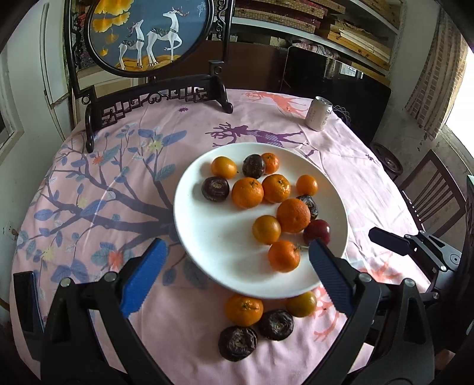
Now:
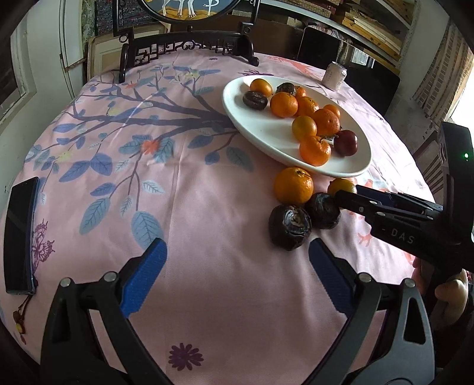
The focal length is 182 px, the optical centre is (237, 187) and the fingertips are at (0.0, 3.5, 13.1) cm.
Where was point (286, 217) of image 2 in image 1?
[231, 340]
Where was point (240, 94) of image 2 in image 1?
[200, 181]
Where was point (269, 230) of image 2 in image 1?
[218, 347]
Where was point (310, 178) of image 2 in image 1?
[258, 307]
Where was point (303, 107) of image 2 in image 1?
[270, 192]
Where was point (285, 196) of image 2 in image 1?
[234, 320]
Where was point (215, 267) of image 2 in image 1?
[178, 367]
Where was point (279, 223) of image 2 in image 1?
[225, 346]
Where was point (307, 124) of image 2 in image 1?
[267, 230]
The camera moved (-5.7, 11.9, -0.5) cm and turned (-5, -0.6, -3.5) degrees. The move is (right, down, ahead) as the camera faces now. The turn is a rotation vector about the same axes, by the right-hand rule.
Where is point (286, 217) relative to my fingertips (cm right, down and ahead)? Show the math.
Match in image 1: (231, 340)
Lens distortion: too large to triangulate
Estimated depth ≈ 15.6 cm
Right of the camera ≈ 4.4 cm
Down from the camera ≈ 2.7 cm
Offset = (right, down, depth) - fingertips = (4.4, 2.7, 15.6) - (0.0, 3.5, 13.1) = (4.4, -0.8, 2.5) cm
Is that point where the fingertips would close? no
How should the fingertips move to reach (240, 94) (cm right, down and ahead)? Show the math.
Match in image 1: (200, 181)
Lens distortion: too large to triangulate
Estimated depth ≈ 27.6 cm
Right of the camera ≈ 0.7 cm
Down from the camera ≈ -15.5 cm
Offset = (right, down, depth) - fingertips = (0.7, -15.5, 27.6) - (0.0, 3.5, 13.1) = (0.7, -19.0, 14.5) cm
Is that point where the fingertips would close? no
